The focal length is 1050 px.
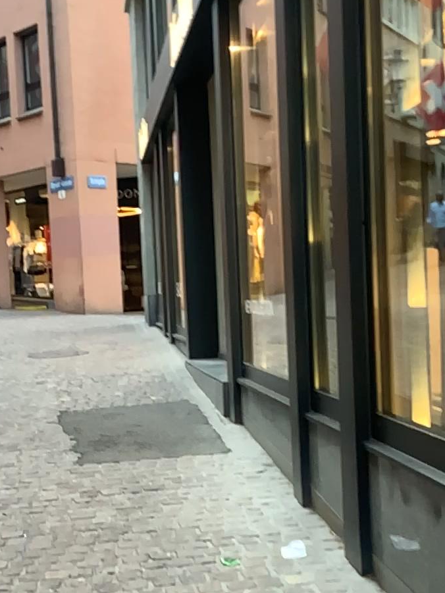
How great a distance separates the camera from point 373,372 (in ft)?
12.4

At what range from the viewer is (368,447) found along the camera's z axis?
3.72 m

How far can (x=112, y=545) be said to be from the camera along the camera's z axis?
4.32 m

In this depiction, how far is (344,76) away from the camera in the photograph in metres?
3.84

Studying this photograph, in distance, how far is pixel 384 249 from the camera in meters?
3.81
